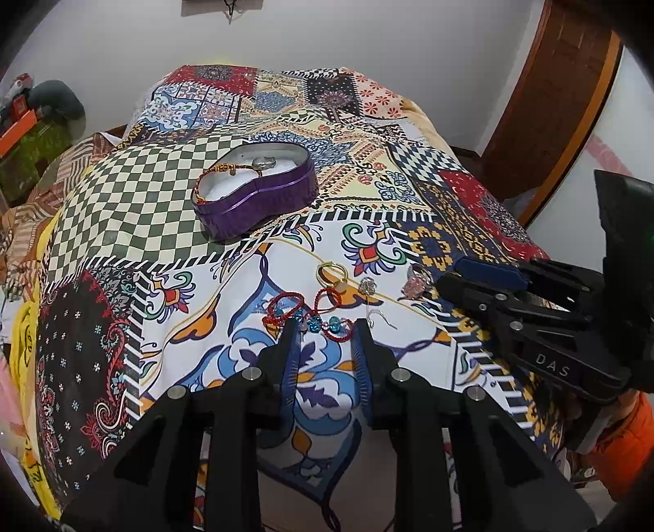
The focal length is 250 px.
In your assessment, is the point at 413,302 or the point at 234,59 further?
the point at 234,59

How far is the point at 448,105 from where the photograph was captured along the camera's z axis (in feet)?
4.688

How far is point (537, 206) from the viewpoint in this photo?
2.898 ft

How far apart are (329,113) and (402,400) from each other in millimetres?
460

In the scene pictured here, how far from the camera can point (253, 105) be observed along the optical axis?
480 mm

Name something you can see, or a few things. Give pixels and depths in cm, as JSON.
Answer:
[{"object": "open purple tin", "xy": [261, 204], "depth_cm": 17.5}]

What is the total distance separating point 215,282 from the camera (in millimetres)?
155

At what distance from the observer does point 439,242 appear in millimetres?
189

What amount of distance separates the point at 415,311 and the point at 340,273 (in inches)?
1.97

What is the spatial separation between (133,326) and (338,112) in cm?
47.6

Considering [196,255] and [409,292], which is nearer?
[409,292]

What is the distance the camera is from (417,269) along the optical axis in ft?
0.537

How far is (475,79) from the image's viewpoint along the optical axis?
4.015 ft

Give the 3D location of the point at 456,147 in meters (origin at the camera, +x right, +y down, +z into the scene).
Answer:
(1.107, -1.000, 1.794)

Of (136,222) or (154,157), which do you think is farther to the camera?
(154,157)

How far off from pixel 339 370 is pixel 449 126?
6.910 ft

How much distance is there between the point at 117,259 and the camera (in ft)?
0.478

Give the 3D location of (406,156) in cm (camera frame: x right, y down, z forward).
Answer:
(10.6, -14.3, 30.2)
